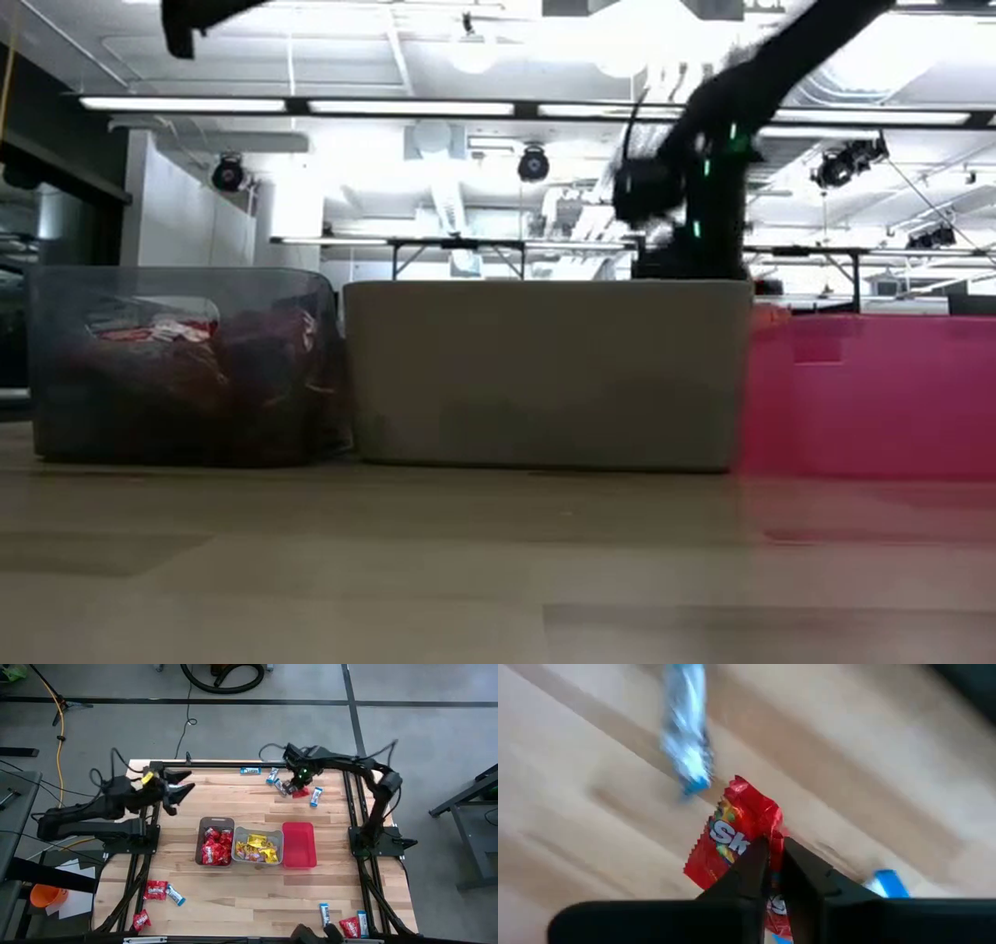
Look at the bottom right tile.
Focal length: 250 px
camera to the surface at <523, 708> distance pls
The camera is 15.0 cm from the surface at <523, 708>.
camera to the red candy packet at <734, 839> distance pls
The camera is 11.1 cm from the red candy packet at <734, 839>.
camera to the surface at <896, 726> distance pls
The camera is 15.7 cm from the surface at <896, 726>.
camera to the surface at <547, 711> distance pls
The camera is 15.1 cm from the surface at <547, 711>.
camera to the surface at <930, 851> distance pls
The camera is 17.7 cm from the surface at <930, 851>.
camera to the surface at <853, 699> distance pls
The camera is 15.3 cm from the surface at <853, 699>.
